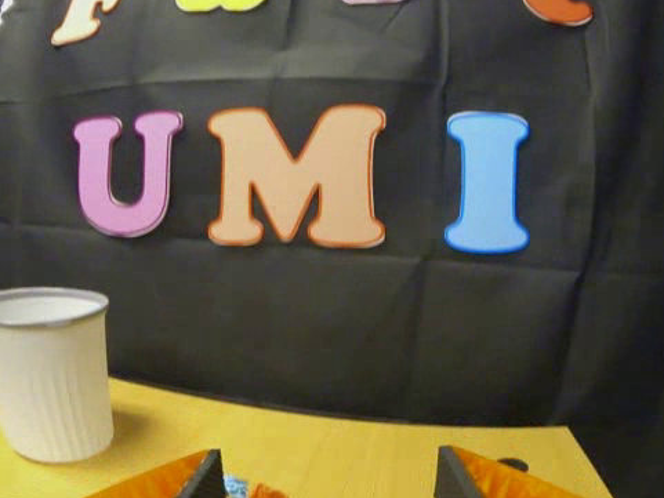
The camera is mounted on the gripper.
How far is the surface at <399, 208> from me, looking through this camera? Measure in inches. 29.9in or so.
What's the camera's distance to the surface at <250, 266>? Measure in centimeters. It's roughly 79.0cm from the lens.
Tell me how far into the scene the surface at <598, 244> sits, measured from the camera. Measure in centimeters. Close to 72.4cm.
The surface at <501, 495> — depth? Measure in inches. It's 4.4in away.
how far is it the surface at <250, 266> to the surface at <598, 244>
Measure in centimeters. Estimated: 65.2cm.
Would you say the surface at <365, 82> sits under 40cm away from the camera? nope
